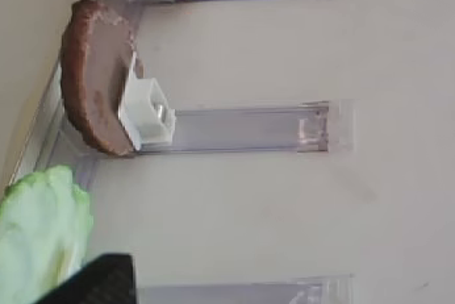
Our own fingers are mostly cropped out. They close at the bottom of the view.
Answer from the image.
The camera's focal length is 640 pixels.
**How far is the meat patty at x=96, y=95 laterally from where the fingertips are in centimeters? Digits only. Positive means right.**
-12.1

**How much lateral travel brings the tool tip in line with the lettuce at x=30, y=242 in centimeters? Digits only. Positive means right.**
-12.5

**How far in the gripper's pointing direction does the lettuce at x=30, y=242 lie beyond the fingertips in centimeters? Digits only.**
14.5

